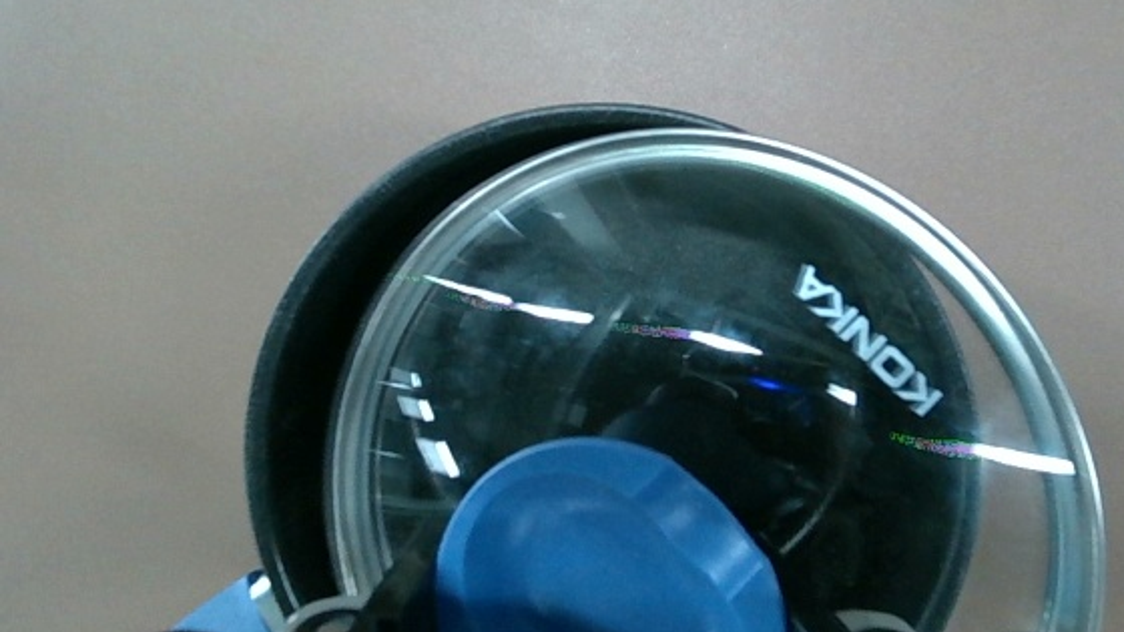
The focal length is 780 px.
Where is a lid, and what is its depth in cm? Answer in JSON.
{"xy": [719, 301], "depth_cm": 16.9}
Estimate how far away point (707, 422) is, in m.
0.17
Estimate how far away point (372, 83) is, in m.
0.26
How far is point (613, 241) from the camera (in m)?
0.17
